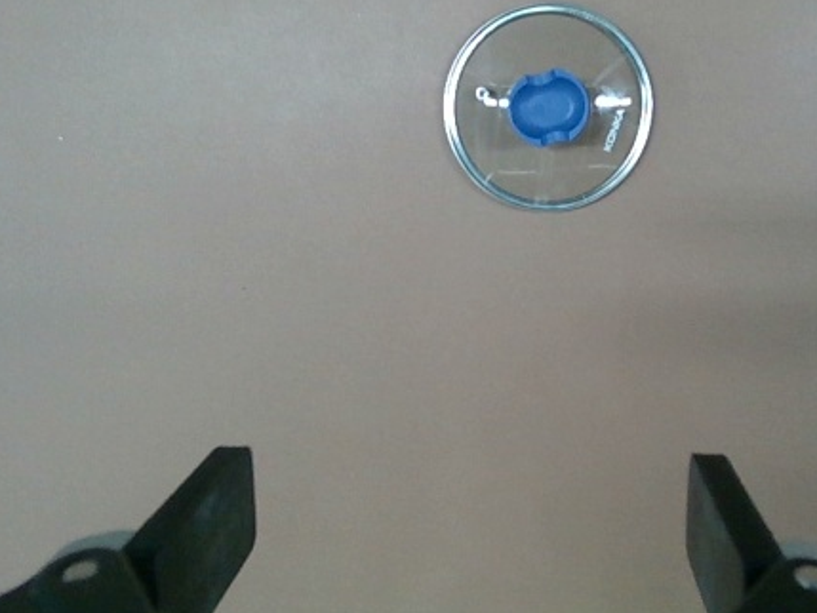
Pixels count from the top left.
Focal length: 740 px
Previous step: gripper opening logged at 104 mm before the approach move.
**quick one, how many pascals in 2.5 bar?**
2.5 bar is 250,000 pascals.

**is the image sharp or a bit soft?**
It's a bit soft and grainy, but the main shapes are still clear.

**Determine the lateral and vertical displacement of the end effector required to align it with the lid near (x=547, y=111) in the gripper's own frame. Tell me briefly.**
Just 1.3 in right and 4.2 in up.

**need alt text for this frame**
A round clear lid with a blue knob lies on a plain beige surface, with dark gripper fingers at the bottom corners.

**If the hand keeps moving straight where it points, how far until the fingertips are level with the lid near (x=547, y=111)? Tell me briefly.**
Approximately 16.3 in.

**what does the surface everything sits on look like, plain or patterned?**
Plain, greyish-beige

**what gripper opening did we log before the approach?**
The logged gripper opening was 104 mm.

